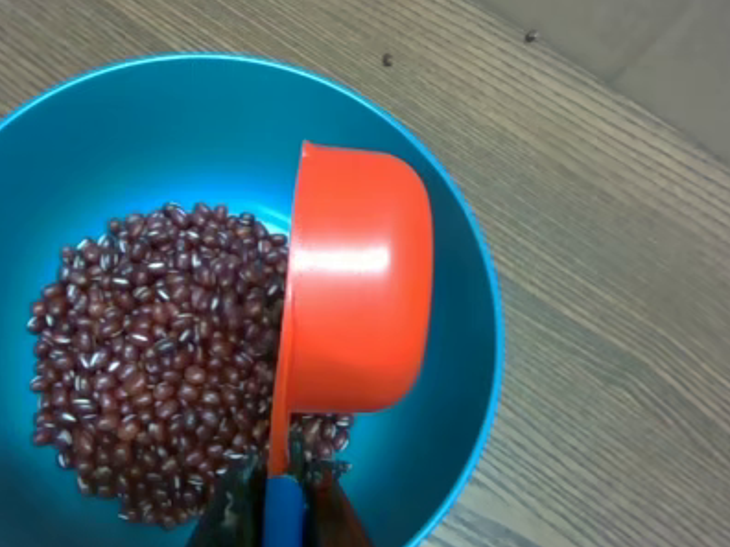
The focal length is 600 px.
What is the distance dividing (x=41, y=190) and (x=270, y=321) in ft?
0.298

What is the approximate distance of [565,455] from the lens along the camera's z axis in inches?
11.15

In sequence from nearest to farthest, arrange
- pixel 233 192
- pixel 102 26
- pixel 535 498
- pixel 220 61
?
pixel 220 61
pixel 233 192
pixel 535 498
pixel 102 26

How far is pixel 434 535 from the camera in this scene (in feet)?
0.835

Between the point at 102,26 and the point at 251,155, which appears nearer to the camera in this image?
the point at 251,155

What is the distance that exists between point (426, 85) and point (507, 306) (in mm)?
136

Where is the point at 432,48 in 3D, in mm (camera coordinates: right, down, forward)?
(39, -133, 361)

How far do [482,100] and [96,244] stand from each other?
9.24 inches

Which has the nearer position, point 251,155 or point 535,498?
point 251,155

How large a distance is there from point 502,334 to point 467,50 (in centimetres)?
24.3

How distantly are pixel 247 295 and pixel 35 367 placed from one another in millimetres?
77

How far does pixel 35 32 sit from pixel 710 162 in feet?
1.284

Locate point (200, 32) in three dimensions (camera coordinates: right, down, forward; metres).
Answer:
(-0.092, -0.134, 0.324)

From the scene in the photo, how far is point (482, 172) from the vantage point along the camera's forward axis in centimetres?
33.4

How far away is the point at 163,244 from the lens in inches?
8.70

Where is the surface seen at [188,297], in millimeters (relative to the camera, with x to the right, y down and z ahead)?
(-64, 9, 213)

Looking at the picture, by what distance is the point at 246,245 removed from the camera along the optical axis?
0.754ft

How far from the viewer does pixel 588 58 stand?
1.242ft

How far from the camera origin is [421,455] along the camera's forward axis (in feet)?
0.615

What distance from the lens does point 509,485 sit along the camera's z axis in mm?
271

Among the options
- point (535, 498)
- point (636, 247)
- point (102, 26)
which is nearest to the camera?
point (535, 498)

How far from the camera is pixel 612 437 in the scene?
0.293 meters

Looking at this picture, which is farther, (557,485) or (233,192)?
(557,485)
